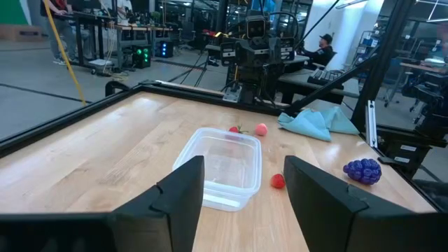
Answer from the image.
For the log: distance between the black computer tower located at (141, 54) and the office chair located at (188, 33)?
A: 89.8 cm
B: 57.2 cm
A: 89.8 cm
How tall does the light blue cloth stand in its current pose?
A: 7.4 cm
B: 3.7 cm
B: 3.7 cm
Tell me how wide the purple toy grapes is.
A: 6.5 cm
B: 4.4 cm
B: 4.4 cm
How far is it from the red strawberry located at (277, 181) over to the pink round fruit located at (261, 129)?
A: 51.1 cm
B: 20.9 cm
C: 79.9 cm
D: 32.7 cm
B: 20.9 cm
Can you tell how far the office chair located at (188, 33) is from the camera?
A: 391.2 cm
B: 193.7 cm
A: 391.2 cm
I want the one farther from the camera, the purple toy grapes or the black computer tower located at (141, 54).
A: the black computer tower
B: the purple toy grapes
A: the black computer tower
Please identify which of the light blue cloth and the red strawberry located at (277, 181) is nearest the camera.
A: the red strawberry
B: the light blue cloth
A: the red strawberry
